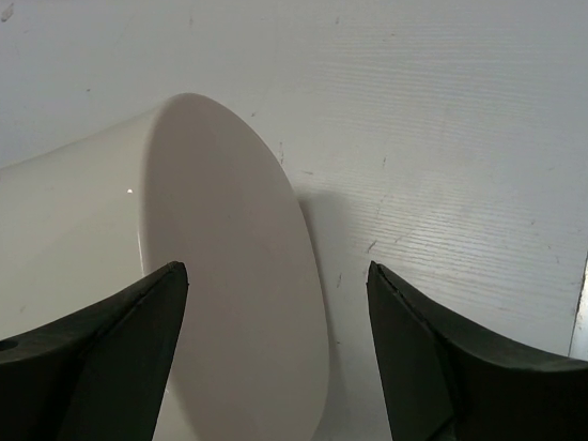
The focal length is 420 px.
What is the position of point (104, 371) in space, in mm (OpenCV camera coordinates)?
(-39, 31, 86)

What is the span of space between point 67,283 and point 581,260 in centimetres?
34.9

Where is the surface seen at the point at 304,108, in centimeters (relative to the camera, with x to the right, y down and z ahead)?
(1.1, -11.6, 43.6)

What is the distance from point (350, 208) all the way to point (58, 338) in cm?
33.5

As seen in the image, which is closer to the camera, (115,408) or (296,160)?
(115,408)

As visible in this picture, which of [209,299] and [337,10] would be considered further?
[337,10]

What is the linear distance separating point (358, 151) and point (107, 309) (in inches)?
13.23

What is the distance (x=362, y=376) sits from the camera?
0.365 meters

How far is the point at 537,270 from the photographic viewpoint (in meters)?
0.329

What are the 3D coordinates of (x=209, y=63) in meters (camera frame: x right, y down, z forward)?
(-0.100, -0.185, 0.495)

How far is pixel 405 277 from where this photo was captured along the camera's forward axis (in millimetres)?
366

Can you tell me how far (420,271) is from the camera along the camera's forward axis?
0.363 meters

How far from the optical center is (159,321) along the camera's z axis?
12.0cm

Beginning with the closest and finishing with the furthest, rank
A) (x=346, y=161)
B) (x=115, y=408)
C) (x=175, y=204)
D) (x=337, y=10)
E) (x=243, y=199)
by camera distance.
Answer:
(x=115, y=408), (x=175, y=204), (x=243, y=199), (x=346, y=161), (x=337, y=10)

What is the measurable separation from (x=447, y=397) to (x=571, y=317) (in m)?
0.306

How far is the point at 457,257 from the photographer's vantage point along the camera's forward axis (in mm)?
353

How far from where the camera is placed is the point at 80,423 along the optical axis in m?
0.076

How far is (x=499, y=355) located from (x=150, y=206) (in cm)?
15.1

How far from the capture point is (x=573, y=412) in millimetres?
46

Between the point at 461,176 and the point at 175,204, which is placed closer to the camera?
the point at 175,204

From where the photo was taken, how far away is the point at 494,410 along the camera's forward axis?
57mm

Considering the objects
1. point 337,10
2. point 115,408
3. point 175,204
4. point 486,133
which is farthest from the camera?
point 337,10

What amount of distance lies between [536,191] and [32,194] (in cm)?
35.3
